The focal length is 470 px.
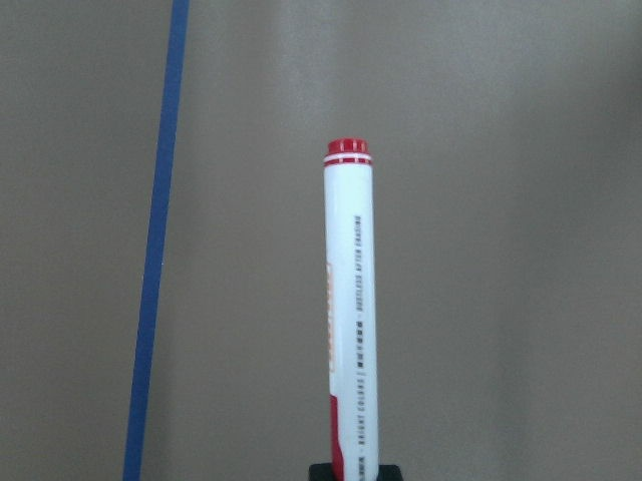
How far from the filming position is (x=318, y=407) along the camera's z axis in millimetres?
298

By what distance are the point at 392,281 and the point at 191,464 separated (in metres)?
0.17

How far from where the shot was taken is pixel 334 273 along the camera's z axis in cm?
13.6

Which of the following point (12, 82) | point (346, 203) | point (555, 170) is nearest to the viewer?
point (346, 203)

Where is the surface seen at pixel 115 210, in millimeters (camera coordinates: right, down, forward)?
(-125, -19, 284)

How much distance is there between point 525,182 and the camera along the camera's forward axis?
12.44 inches

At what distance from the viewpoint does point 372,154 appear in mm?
303

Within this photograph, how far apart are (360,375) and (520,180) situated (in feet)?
0.77

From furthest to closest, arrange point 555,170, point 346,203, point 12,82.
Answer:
point 555,170 > point 12,82 > point 346,203

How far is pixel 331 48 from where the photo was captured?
300 mm

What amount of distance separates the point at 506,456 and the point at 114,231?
0.29m

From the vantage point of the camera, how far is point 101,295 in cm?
28.3

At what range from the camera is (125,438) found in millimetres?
284

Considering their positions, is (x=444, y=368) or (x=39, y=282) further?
(x=444, y=368)

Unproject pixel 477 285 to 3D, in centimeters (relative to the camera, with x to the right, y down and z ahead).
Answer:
(10.5, 2.9, 31.1)

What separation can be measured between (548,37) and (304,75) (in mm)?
171

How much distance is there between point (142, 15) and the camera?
11.27 inches

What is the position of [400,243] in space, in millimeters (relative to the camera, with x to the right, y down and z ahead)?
(52, 0, 305)

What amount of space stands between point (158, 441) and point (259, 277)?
0.387ft

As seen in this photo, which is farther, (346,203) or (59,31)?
(59,31)

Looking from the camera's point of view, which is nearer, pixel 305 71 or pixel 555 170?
pixel 305 71

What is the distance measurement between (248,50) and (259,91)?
27mm

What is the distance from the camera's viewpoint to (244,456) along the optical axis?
0.960ft
